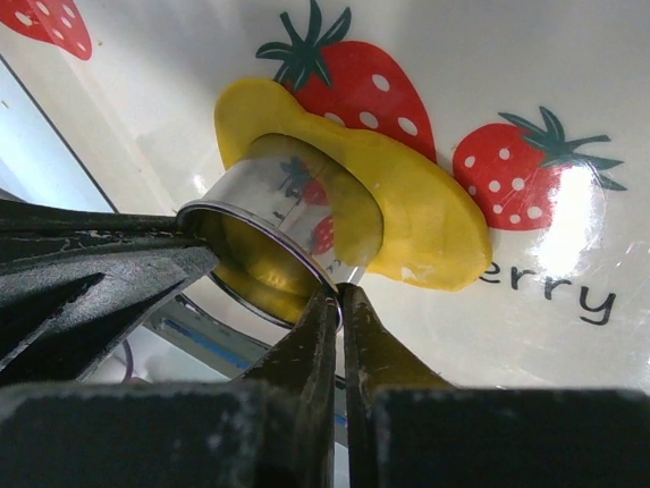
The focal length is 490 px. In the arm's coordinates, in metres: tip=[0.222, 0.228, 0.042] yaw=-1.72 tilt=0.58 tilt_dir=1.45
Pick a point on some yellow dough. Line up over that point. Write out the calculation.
Yellow dough: at (433, 255)
Going straight down, the gripper lands at: (368, 259)
Gap right in the picture ≈ 0.018 m
Gap up in the picture ≈ 0.008 m
Picture right, in the arm's axes = (cos(yaw), sin(yaw)) = (cos(-1.72), sin(-1.72)) = (-0.149, -0.989)
Picture up, in the arm's axes = (-sin(yaw), cos(yaw)) = (0.989, -0.149)
Move = gap right × picture right + gap up × picture up = 0.018 × (-0.149, -0.989) + 0.008 × (0.989, -0.149) = (0.005, -0.019) m
Target = tip + move = (0.222, 0.228) + (0.005, -0.019) = (0.227, 0.209) m
Length of the move = √(0.005² + (-0.019)²) = 0.01965 m
Lined up to begin with (within 0.02 m)? 0.01965 < 0.02, so yes
